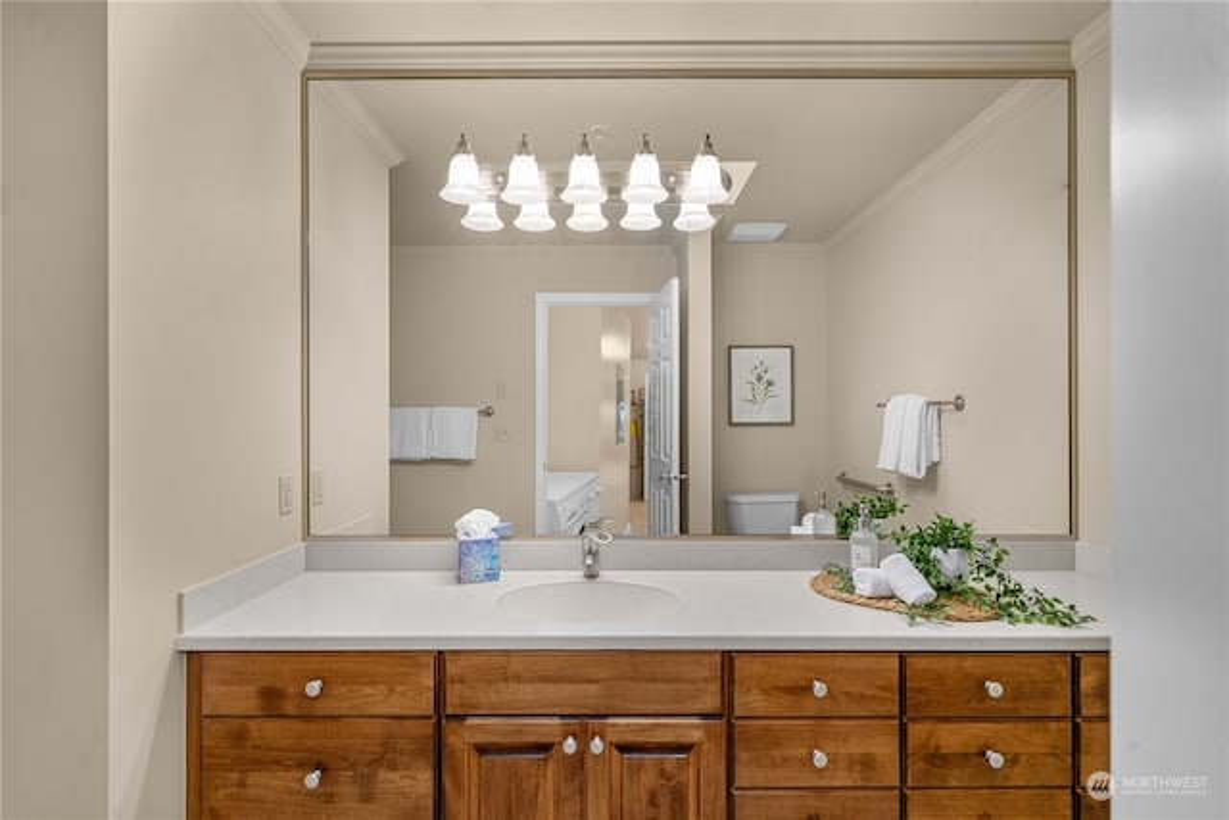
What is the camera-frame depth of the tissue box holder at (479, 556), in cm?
178.6
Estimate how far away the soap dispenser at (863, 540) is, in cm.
177.9
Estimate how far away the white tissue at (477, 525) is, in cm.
183.2
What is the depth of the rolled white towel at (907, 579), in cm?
154.5
